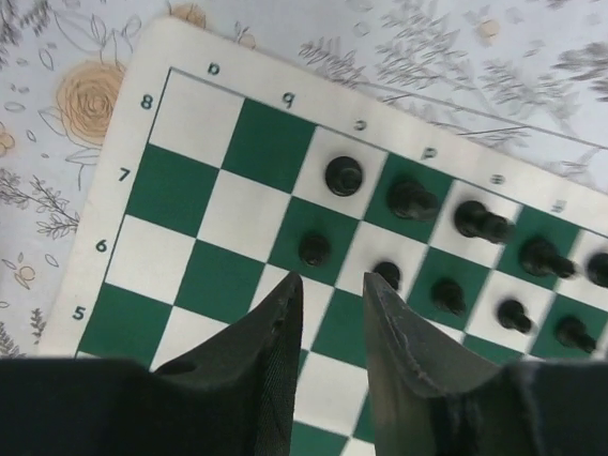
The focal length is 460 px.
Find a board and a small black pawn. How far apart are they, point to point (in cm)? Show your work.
Board: at (232, 124), depth ≈ 22.3 cm
Small black pawn: at (573, 337), depth ≈ 24.1 cm
Offset in the image plane ≈ 20.4 cm
Depth offset = 24.1 - 22.3 = 1.8 cm
Distance = √(offset in the image plane² + depth offset²) = √(20.4² + 1.8²) = 20.5 cm
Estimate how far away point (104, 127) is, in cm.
22.2
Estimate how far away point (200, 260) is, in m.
0.232
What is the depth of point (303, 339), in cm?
24.2
